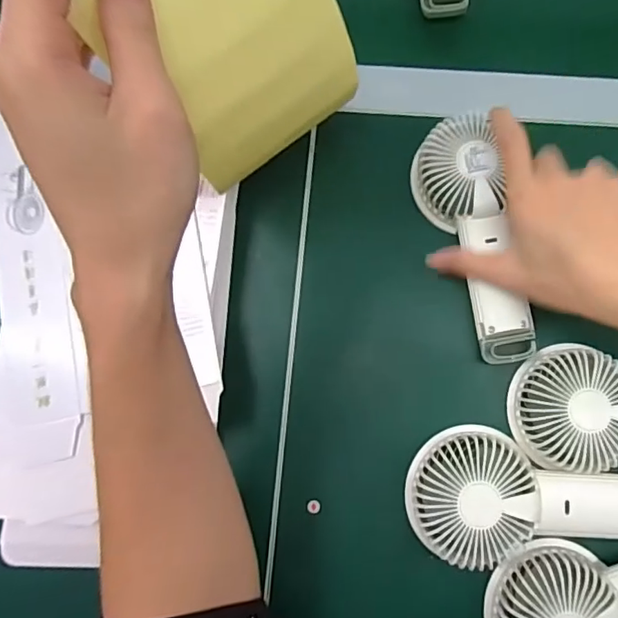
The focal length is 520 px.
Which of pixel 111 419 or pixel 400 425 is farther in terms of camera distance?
pixel 400 425

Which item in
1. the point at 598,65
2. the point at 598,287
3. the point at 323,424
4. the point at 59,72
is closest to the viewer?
the point at 59,72

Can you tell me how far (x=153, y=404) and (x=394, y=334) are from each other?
8.14 inches

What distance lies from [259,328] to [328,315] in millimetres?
52

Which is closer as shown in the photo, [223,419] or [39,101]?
[39,101]

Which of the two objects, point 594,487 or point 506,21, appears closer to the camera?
point 594,487

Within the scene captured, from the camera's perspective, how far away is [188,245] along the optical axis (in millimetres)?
390

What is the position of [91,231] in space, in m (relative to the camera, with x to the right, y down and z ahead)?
(-0.083, -0.031, 0.231)

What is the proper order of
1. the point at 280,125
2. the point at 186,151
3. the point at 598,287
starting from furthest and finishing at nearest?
the point at 280,125
the point at 598,287
the point at 186,151

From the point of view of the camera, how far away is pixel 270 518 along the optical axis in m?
0.384

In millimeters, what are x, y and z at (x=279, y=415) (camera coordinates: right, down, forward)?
(-18, 77, 396)

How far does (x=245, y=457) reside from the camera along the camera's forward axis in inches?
15.54

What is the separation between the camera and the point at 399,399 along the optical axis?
1.326 ft

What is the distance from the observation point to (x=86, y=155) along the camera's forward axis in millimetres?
214

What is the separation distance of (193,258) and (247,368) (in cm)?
8.9

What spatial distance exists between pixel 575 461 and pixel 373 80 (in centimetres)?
31.5

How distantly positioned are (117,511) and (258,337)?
0.153 metres

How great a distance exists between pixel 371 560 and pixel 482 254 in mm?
228

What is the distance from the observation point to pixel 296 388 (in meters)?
0.399

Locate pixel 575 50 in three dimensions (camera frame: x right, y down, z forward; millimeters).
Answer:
(469, -460, 834)

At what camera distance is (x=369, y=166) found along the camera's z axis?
41.0 cm

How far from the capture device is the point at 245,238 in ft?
1.388

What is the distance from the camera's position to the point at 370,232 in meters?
0.417
